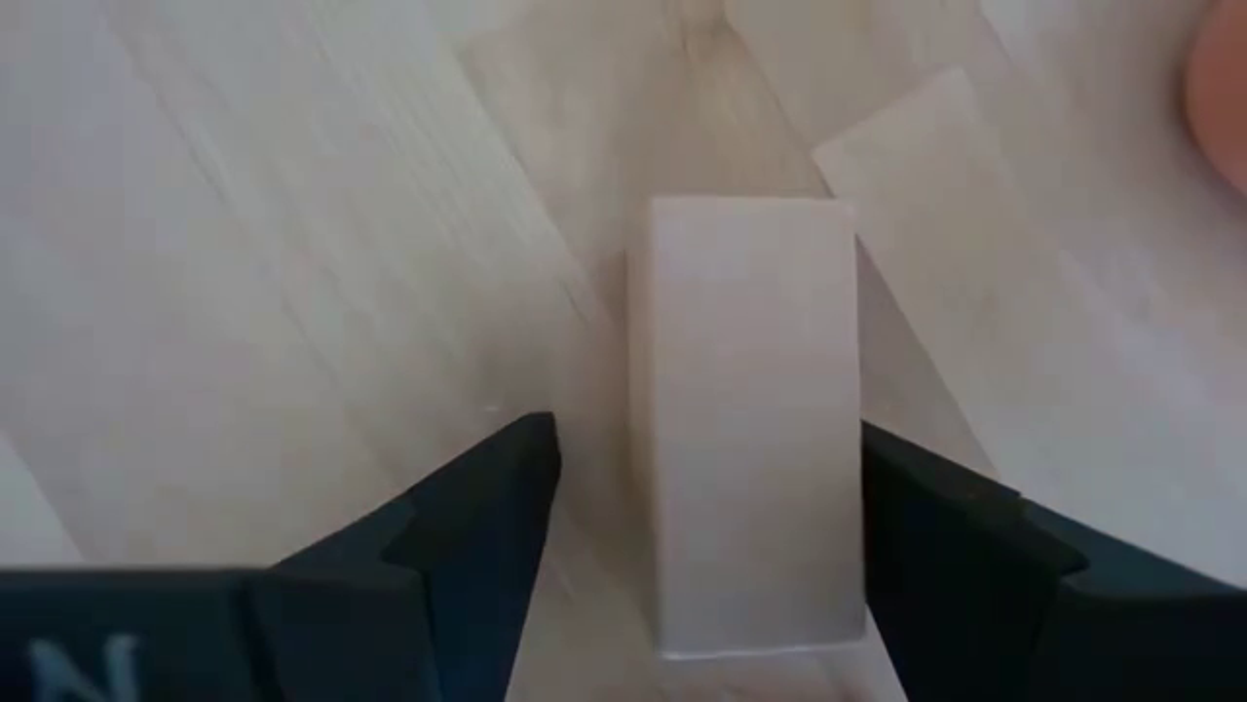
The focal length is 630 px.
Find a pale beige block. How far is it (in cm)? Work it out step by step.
Position in the image: (743, 314)
Endpoints: (739, 198), (752, 651)
Size in the image = √((752 − 739)² + (651 − 198)²) = 453 px
Physical size ≈ 5.9 cm
Distance from the camera = focal length × physical size ÷ size in the image = 630 × 5.9 ÷ 453 = 8.2 cm
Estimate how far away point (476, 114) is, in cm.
10.7
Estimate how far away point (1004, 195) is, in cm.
12.0
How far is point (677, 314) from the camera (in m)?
0.083
